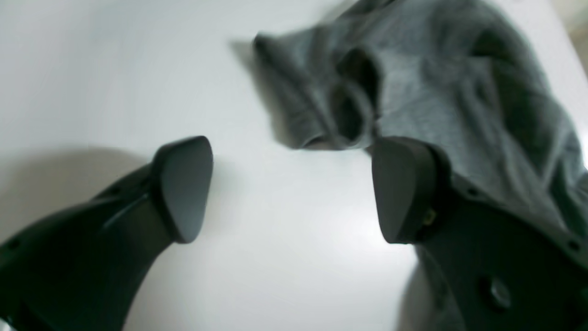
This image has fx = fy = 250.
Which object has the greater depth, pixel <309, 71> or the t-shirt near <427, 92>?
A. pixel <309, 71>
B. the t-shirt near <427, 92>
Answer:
B
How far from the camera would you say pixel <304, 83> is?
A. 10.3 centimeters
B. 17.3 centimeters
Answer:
B
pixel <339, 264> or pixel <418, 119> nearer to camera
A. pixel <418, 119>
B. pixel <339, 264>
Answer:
B
